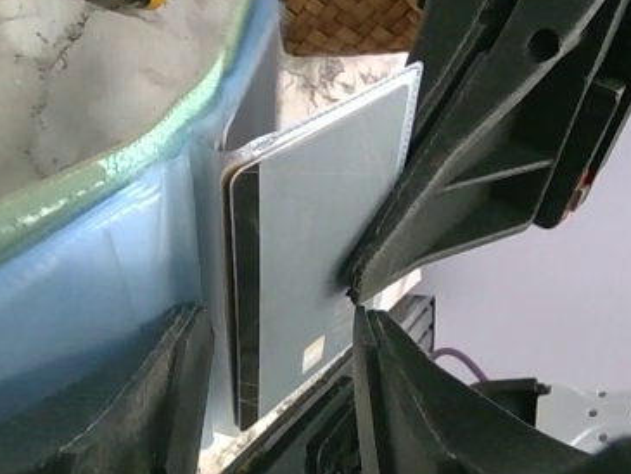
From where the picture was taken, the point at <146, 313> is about 0.14 meters away.
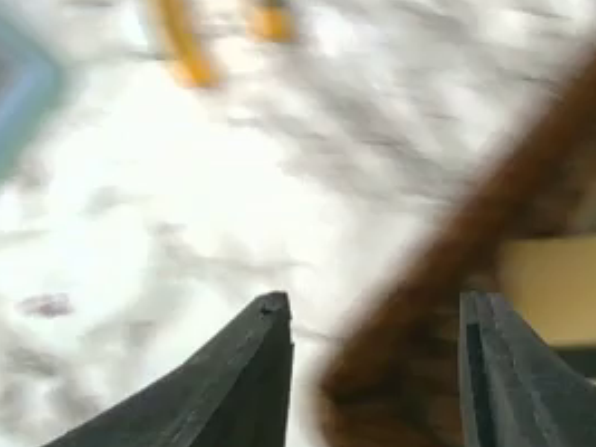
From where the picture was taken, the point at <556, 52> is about 0.31 meters away.
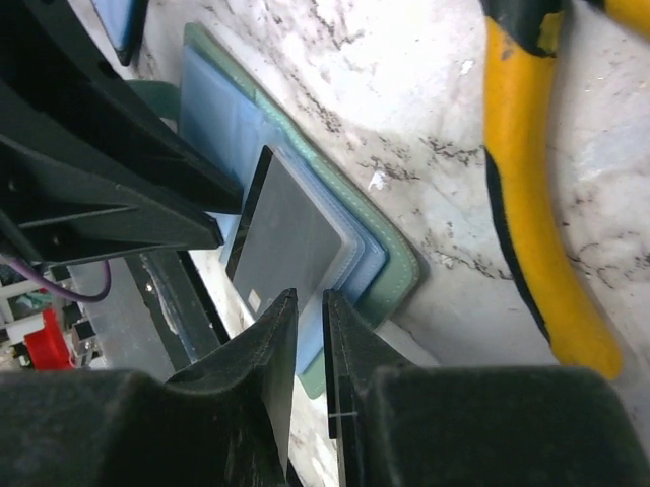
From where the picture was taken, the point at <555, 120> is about 0.09 meters away.
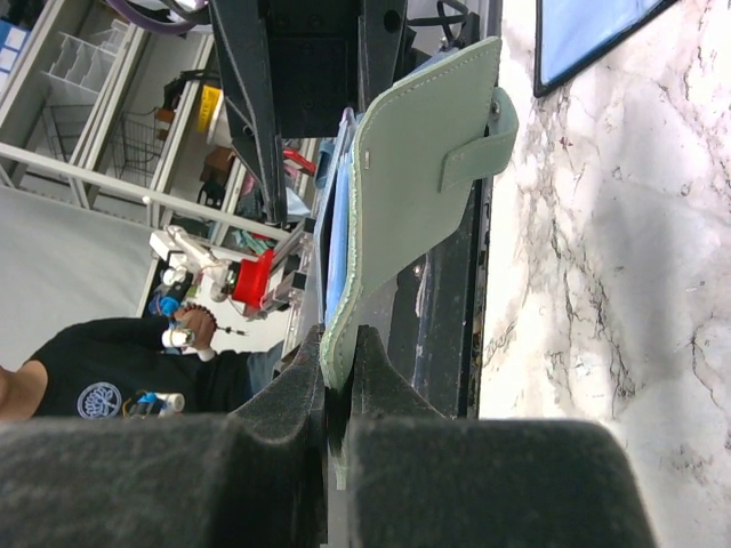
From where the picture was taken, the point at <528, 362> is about 0.28 meters away.
